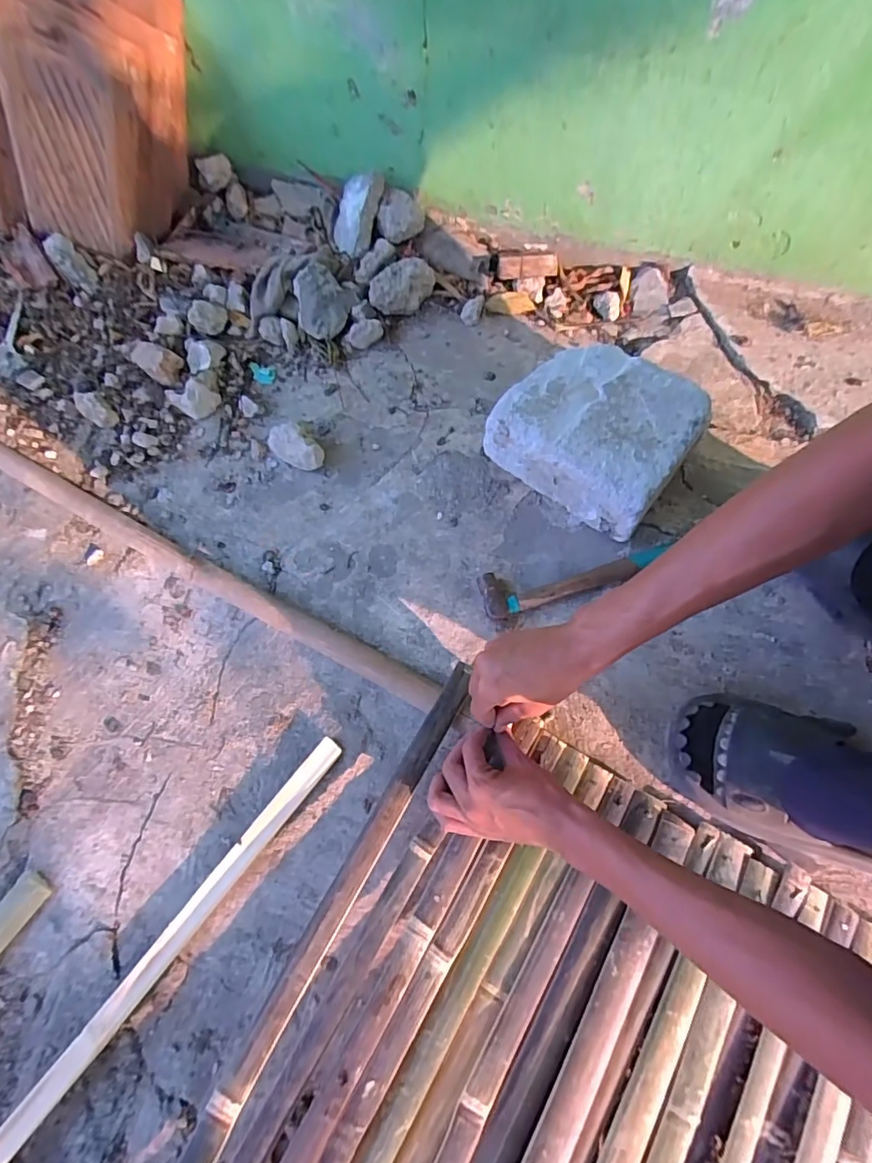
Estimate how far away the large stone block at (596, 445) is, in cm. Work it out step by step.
Edge pixels: (508, 389), (659, 496)
True span ≈ 23.5 cm
Apparent span = √((659 − 508)² + (496 − 389)²) = 185 px
Focal length ≈ 520 px
Distance from the camera = focal length × true span / apparent span = 520 × 23.5 / 185 = 66.1 cm
